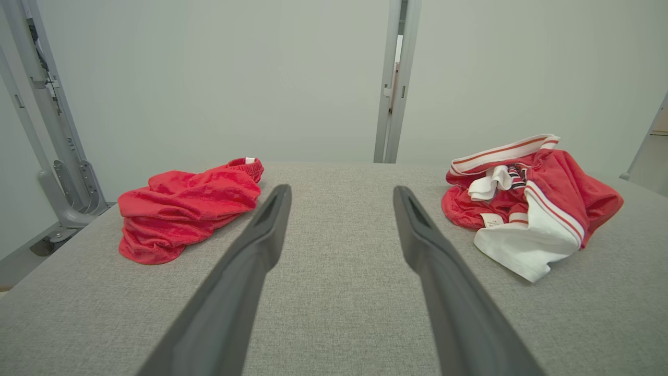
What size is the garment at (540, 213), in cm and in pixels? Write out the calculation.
True span ≈ 16.7 cm
Opposite edges: (477, 153), (577, 249)
Span in pixels = √((577 − 477)² + (249 − 153)²) = 139 px
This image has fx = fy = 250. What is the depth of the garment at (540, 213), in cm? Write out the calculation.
Depth = focal length × true span ÷ span in pixels = 250 × 16.7 ÷ 139 = 30.0 cm
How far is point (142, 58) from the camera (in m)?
0.72
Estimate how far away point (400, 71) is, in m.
0.76
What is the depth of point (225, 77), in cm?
75.5
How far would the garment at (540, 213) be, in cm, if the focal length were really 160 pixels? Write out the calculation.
Depth = focal length × true span ÷ span in pixels = 160 × 16.7 ÷ 139 = 19.2 cm
